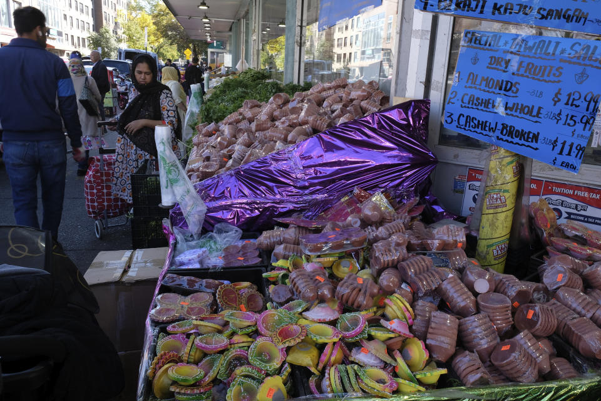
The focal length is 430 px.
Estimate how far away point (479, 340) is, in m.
1.90
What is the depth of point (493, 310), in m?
2.00
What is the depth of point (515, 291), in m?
2.15
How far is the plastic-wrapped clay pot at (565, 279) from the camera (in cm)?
226.6
